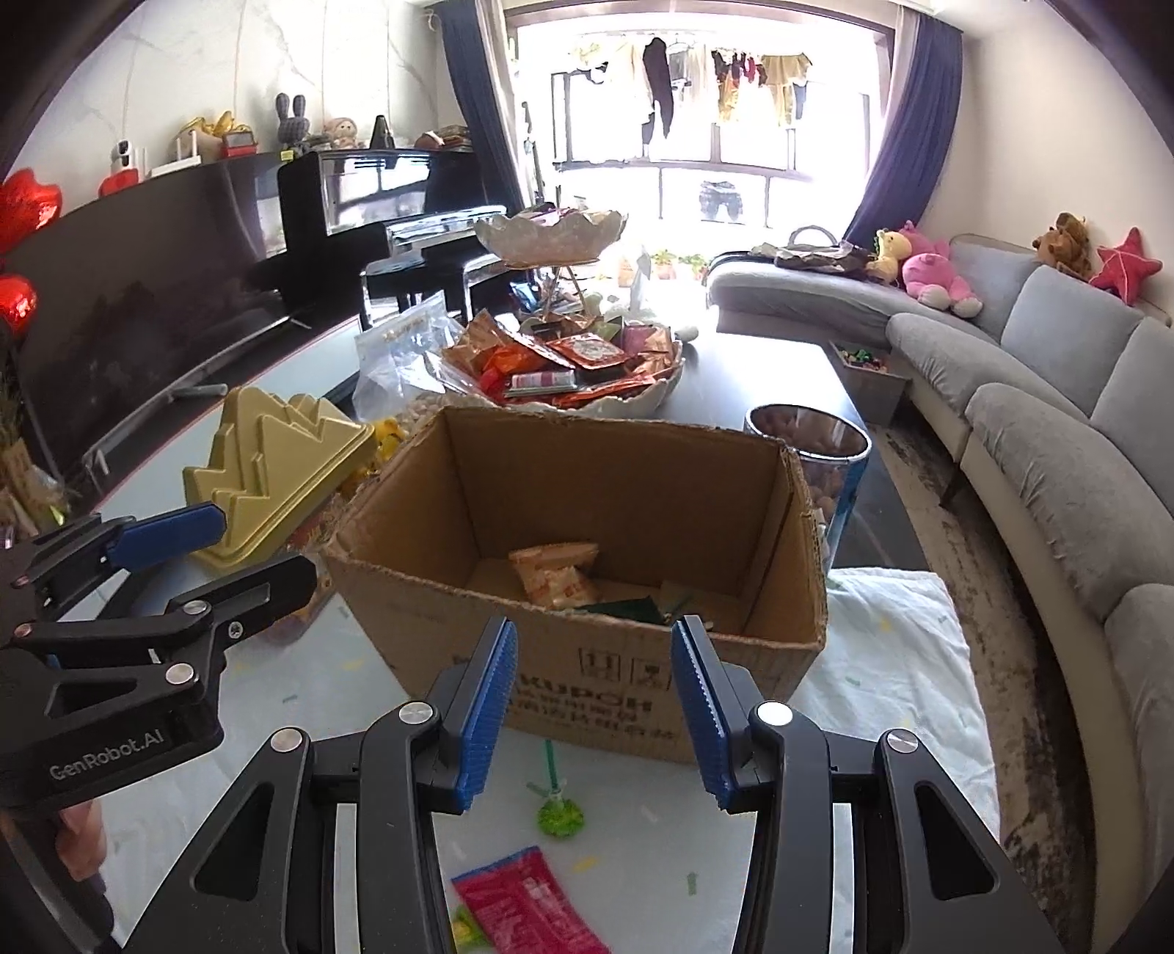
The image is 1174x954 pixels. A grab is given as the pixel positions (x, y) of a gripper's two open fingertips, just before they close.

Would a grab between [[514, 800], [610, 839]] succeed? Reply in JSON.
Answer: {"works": true}

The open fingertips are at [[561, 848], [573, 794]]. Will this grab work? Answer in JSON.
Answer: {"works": false, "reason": "blocked"}

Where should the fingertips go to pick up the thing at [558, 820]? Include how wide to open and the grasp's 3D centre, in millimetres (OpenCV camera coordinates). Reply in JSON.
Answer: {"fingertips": [[508, 804], [616, 833]], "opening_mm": 66, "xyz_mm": [-19, 181, 215]}

